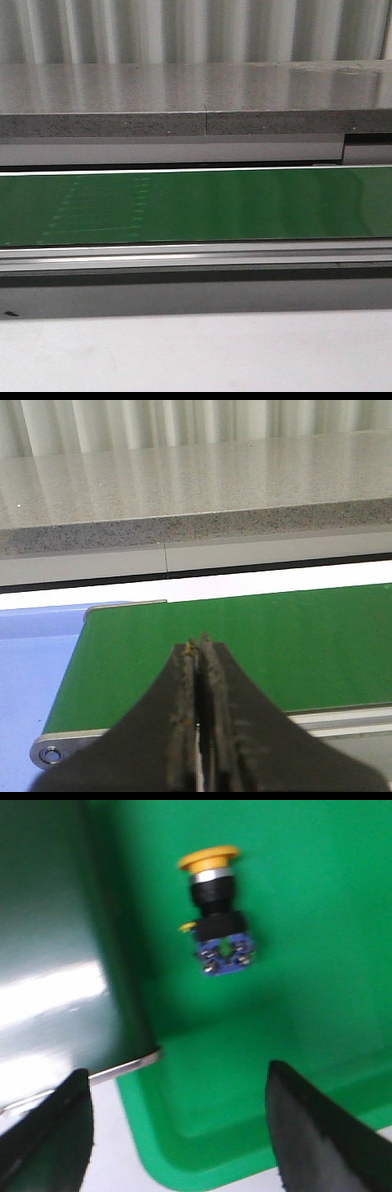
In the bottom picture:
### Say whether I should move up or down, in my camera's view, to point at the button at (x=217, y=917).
up

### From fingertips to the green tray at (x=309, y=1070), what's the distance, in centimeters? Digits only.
18.9

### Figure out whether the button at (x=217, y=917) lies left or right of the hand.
right

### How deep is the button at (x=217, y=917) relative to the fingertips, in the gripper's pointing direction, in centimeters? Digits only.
14.7

